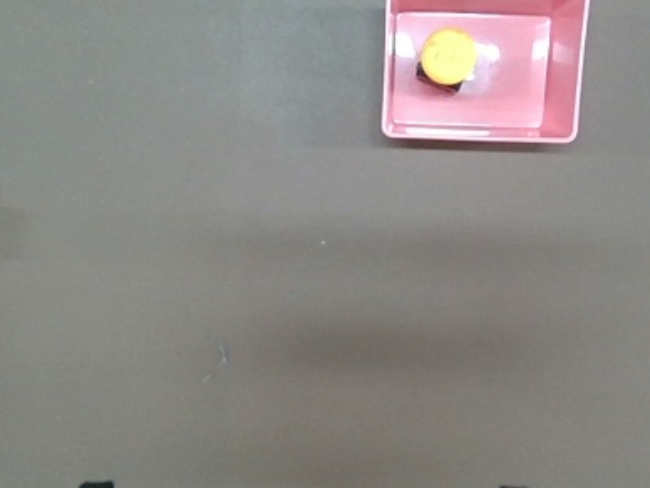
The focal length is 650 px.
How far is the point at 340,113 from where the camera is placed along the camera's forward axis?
551 millimetres

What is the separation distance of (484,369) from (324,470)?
18.1cm

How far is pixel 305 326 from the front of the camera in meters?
0.587

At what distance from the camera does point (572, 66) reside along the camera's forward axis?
47.6cm

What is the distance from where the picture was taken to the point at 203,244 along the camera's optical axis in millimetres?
580

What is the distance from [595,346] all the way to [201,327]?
35.8 cm

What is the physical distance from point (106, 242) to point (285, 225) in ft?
0.529

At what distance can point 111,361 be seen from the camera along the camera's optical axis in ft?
1.990

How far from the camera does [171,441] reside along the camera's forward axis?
617mm

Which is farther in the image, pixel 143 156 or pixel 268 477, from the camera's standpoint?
pixel 268 477

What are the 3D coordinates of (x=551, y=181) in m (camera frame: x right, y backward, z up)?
(0.195, -0.549, 0.053)

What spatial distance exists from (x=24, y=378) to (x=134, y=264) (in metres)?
0.159

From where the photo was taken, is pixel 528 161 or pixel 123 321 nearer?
pixel 528 161

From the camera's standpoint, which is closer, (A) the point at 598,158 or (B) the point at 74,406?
(A) the point at 598,158

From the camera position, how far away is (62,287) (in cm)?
59.7

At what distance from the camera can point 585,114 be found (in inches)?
21.15

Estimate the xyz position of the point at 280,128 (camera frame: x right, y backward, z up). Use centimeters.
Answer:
(-3.7, -55.7, 9.8)

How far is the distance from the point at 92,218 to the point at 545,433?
1.496ft

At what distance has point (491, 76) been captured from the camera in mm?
535

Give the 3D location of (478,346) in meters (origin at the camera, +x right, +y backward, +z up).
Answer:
(0.139, -0.579, -0.093)

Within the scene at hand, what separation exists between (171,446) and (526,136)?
1.404 ft
